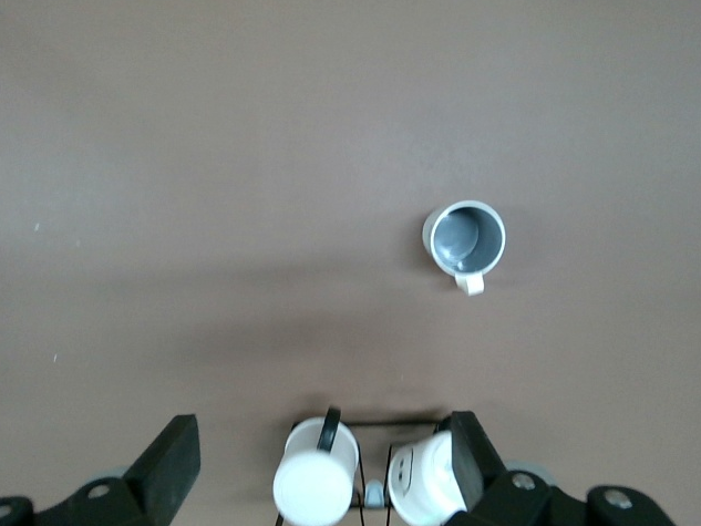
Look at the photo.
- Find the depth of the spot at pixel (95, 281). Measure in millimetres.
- about 588 millimetres
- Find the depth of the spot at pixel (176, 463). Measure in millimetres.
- about 132 millimetres
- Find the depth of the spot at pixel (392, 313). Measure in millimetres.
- about 580 millimetres
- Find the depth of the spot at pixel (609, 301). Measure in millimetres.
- about 567 millimetres
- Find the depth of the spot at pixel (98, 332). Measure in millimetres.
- about 596 millimetres
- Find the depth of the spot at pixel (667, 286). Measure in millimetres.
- about 560 millimetres
